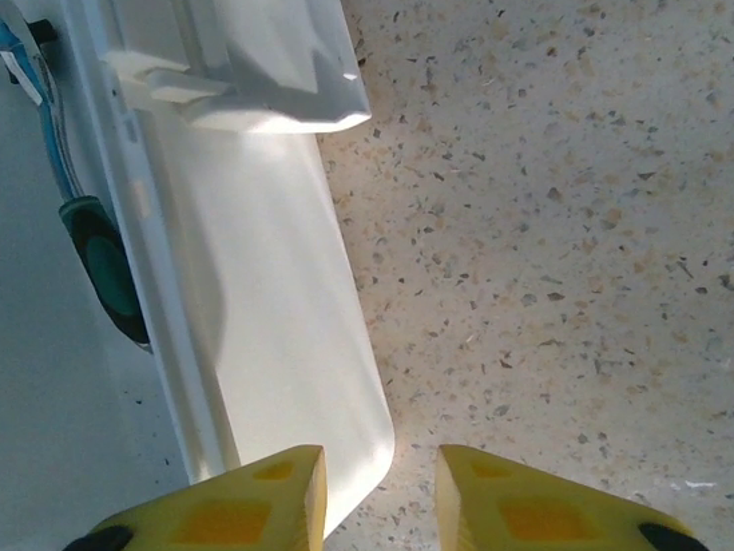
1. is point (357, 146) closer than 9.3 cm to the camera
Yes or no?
No
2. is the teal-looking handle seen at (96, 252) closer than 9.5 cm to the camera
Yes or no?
No
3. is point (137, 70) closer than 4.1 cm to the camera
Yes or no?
No
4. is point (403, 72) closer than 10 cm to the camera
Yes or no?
No
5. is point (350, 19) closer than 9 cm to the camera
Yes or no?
No
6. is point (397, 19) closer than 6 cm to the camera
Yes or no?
No
